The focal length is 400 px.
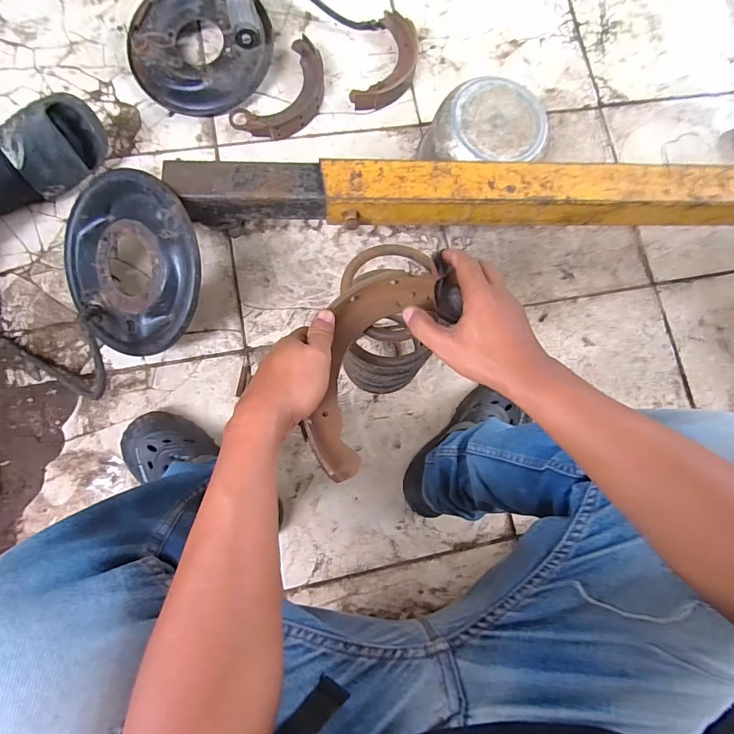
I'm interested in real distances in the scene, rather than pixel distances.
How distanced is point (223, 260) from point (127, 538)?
0.524m

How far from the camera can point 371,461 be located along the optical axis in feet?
2.285

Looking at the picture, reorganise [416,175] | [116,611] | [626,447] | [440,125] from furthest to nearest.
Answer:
[440,125], [416,175], [626,447], [116,611]

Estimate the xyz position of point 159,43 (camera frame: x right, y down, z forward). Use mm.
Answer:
(-381, -594, 739)

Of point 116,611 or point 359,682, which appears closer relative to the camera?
point 116,611

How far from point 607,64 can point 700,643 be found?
1.071 meters

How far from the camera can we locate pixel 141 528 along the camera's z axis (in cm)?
35.8

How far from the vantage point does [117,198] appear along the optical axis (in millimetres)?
614

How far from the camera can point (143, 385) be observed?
2.260 feet

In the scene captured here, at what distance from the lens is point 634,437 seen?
0.276 meters

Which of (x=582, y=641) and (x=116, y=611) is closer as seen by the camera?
(x=116, y=611)

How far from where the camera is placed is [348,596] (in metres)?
0.659

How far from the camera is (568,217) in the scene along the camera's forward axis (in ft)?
2.187

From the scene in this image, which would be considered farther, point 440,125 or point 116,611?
point 440,125

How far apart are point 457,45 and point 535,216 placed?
46.0cm

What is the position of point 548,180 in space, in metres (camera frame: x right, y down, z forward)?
(0.282, -0.289, 0.625)

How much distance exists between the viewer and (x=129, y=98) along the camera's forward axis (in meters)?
0.756

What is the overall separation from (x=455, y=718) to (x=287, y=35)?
3.517 feet

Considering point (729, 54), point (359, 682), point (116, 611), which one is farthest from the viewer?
point (729, 54)

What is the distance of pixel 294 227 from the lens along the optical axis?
75.2cm

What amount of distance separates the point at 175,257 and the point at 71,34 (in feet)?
1.888

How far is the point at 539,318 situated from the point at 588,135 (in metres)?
0.435

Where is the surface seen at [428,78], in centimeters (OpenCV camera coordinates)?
(12.4, -58.6, 81.6)
